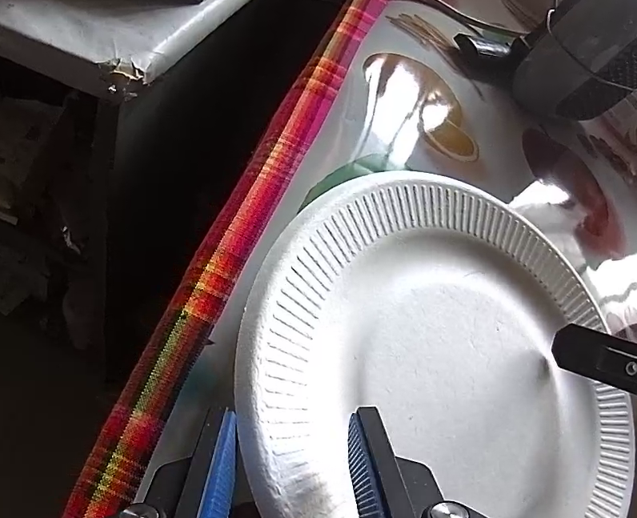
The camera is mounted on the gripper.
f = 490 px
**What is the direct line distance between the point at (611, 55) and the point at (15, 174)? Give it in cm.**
It comes to 47.1 cm.

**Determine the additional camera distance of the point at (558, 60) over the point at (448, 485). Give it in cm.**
12.5 cm more distance.

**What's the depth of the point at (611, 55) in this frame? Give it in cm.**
I'd estimate 24.9 cm.

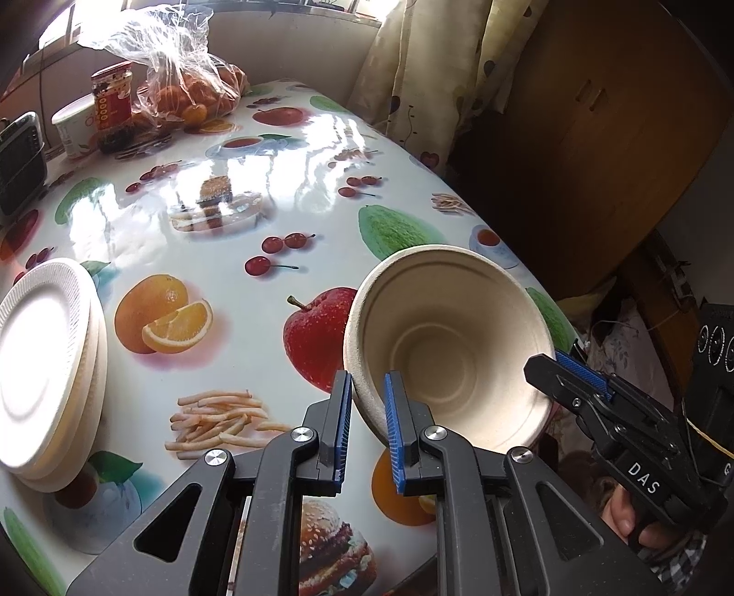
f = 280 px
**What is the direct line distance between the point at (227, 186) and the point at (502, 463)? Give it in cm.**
It comes to 30.8 cm.

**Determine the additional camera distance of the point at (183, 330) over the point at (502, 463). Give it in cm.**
9.5 cm more distance.

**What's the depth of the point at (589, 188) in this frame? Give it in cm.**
I'd estimate 60.2 cm.

